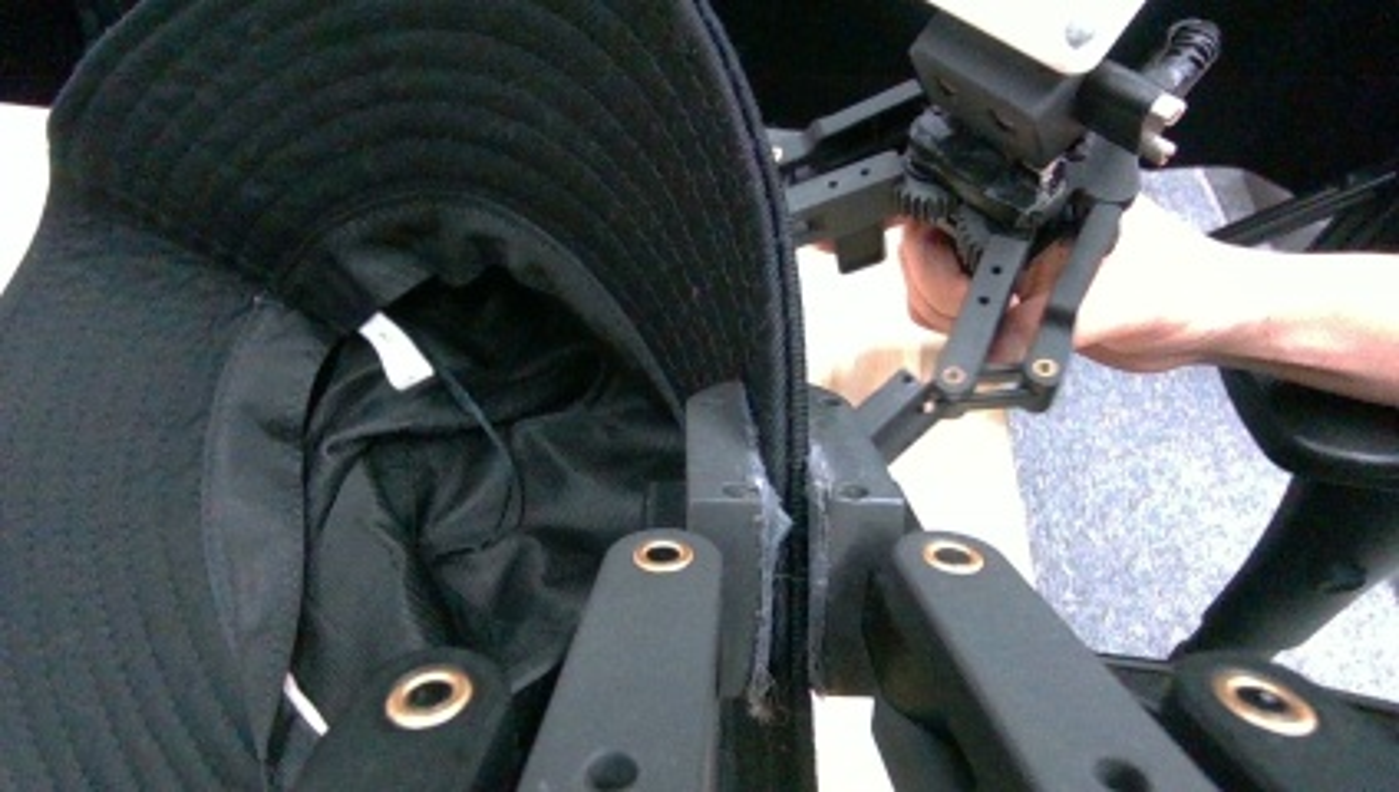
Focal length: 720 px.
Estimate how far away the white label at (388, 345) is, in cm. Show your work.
True size ≈ 3.1 cm
Opposite edges: (368, 320), (417, 382)
Size in the image = sqrt((417 - 368)^2 + (382 - 320)^2) = 79 px
Distance from the camera = focal length * true size / size in the image = 720 * 3.1 / 79 = 28.3 cm
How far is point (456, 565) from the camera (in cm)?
25.5
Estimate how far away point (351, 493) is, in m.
0.262
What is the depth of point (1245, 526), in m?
1.072
